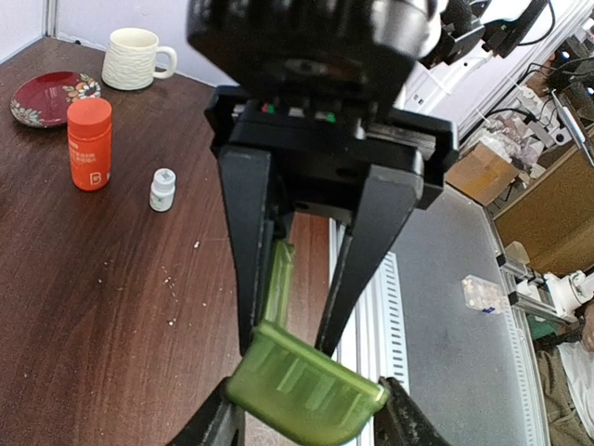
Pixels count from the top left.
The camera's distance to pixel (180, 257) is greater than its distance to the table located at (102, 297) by 70 mm.
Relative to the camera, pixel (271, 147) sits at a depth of 106 mm.
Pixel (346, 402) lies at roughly 69 mm from the camera.
